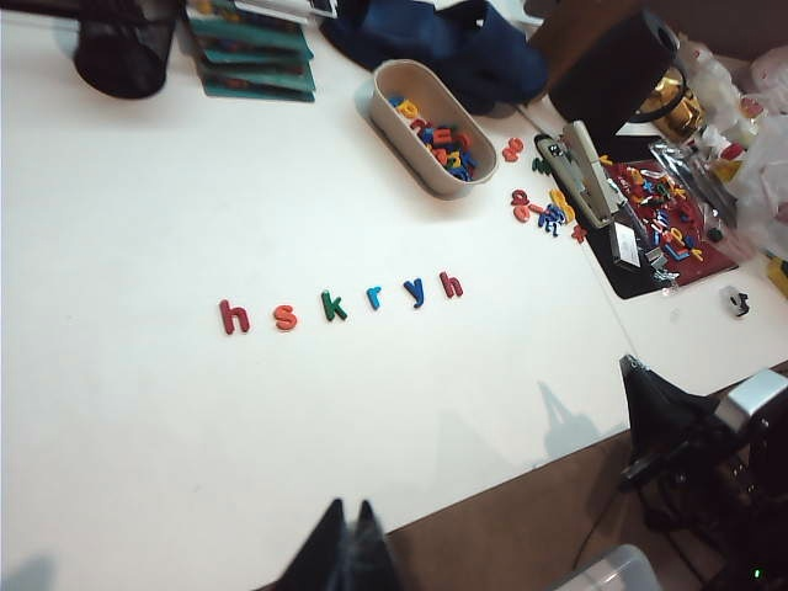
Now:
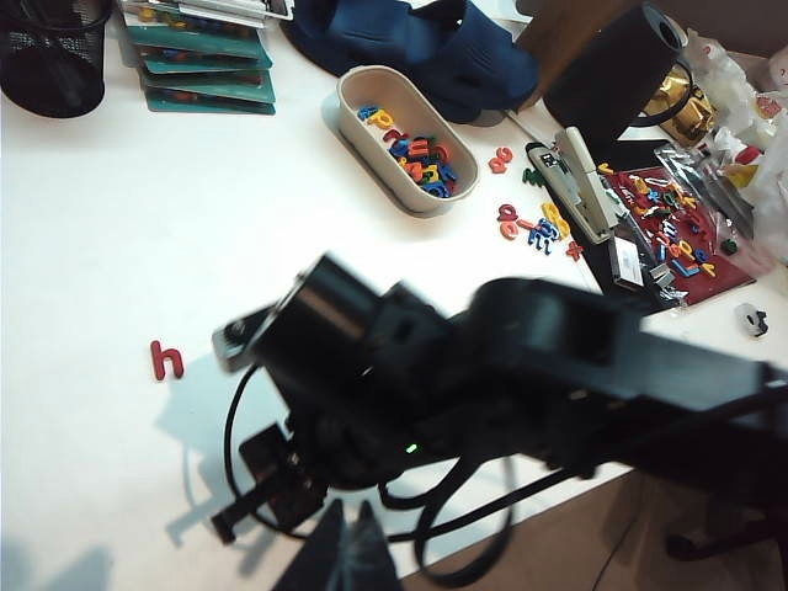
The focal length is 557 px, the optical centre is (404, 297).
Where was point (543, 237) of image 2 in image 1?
[551, 220]
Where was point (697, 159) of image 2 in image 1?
[686, 154]
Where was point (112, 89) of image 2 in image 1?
[172, 75]
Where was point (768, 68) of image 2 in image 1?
[750, 71]
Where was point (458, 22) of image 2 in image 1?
[478, 23]
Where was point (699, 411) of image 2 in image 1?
moved
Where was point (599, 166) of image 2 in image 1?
[600, 158]
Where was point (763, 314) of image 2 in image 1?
[745, 296]
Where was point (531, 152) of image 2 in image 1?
[539, 143]
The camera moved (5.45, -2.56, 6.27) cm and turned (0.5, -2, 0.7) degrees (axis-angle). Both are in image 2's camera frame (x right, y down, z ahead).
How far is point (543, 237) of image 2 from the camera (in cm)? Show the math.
In image 1: (551, 220)
Lens distortion: small
Without the rotation = (551, 220) rotated by (-0.5, 2, -0.7) degrees = (571, 222)
Shift in x = 571 − 543 = 28 px
Pixels from centre = 571 − 404 = 167 px
Depth = (focal length × move right − pixels from centre × move ahead) / shift = (557 × 5.45 − 167 × 6.27) / 28 = (3035.65 − 1047.09) / 28 = 1988.56 / 28 = 71.0 cm
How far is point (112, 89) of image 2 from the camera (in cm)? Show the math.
In image 1: (172, 75)
Lens distortion: small
Without the rotation = (172, 75) rotated by (-0.5, 2, -0.7) degrees = (193, 86)
Shift in x = 193 − 112 = 81 px
Pixels from centre = 193 − 404 = -211 px
Depth = (focal length × move right − pixels from centre × move ahead) / shift = (557 × 5.45 − (-211) × 6.27) / 81 = (3035.65 − (-1322.97)) / 81 = 4358.62 / 81 = 53.8 cm
